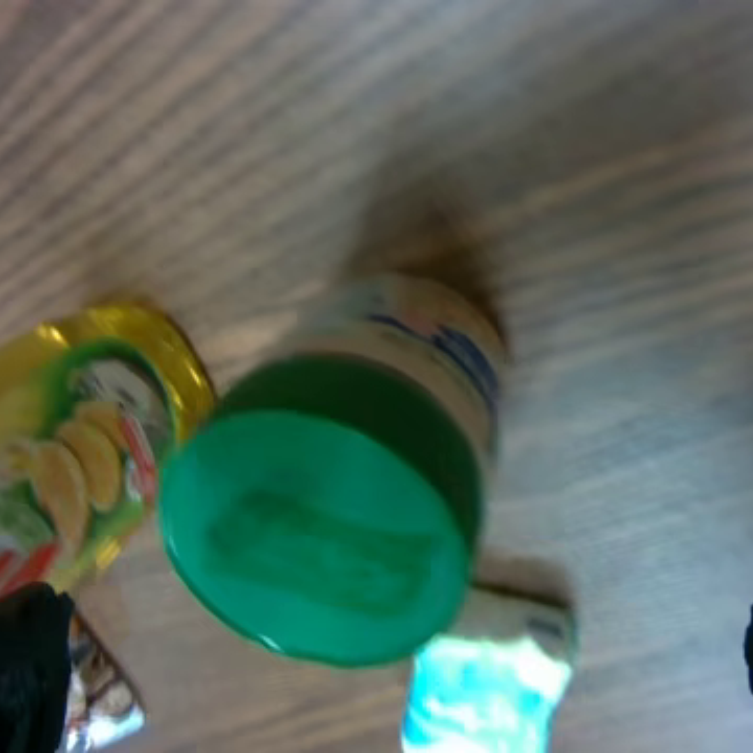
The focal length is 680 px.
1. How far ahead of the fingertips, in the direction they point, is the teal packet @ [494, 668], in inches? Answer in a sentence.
Depth-wise, along the approach, the teal packet @ [494, 668] lies in front of the fingers by 3.5 inches.
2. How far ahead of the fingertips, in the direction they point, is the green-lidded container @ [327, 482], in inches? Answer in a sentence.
Depth-wise, along the approach, the green-lidded container @ [327, 482] lies in front of the fingers by 1.4 inches.
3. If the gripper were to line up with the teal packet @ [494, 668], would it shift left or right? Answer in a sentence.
With respect to the fingers, the teal packet @ [494, 668] is located on the right.
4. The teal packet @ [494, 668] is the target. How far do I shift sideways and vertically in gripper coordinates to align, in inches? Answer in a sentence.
The sideways and vertical offset from the gripper's axis to the teal packet @ [494, 668] is 0.9 inches right and 4.3 inches down.
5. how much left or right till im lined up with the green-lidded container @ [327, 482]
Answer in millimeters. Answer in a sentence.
The lateral move that lines the hand up with the green-lidded container @ [327, 482] is 18 millimeters left.
